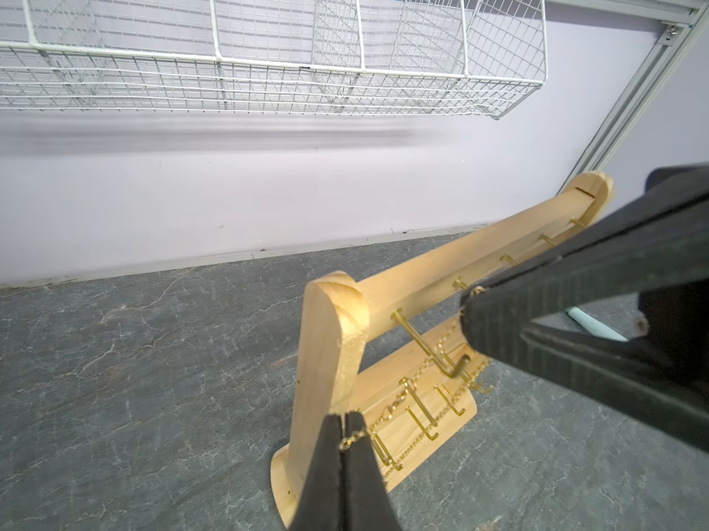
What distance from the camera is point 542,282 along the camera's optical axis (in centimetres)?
8.2

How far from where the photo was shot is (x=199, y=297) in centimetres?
43.1

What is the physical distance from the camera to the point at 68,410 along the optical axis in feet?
0.993

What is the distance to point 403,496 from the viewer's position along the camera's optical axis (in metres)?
0.311

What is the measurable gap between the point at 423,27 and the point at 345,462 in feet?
1.580

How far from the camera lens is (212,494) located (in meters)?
0.281

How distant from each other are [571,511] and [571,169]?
66.8 cm

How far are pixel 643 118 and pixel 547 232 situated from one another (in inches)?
27.32

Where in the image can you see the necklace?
(387,414)

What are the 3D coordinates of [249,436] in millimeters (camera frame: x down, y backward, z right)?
(175, -321, -116)

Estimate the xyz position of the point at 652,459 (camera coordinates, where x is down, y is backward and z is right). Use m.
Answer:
(0.220, -0.389, 0.359)

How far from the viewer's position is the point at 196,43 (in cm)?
32.8

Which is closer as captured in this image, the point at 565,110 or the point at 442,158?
the point at 442,158

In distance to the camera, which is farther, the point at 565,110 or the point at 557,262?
the point at 565,110

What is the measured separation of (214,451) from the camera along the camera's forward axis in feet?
0.999

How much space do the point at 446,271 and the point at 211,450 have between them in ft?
1.016

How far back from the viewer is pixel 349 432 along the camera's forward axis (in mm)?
84

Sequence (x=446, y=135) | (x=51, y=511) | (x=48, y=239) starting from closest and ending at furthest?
(x=51, y=511) < (x=48, y=239) < (x=446, y=135)
